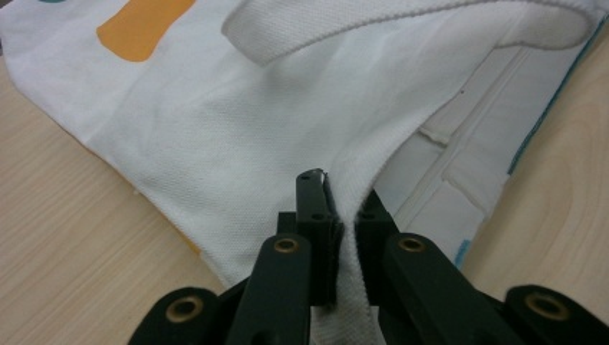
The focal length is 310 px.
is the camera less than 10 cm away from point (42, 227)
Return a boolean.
false
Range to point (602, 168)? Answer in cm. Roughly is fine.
As far as I can tell, point (602, 168) is 15 cm from the camera.
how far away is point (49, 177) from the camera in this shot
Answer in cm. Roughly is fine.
Relative to the camera, point (49, 177) sits at a depth of 23 cm.
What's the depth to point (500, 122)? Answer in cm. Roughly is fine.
Point (500, 122) appears at a camera distance of 18 cm.
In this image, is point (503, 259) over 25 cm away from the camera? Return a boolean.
false
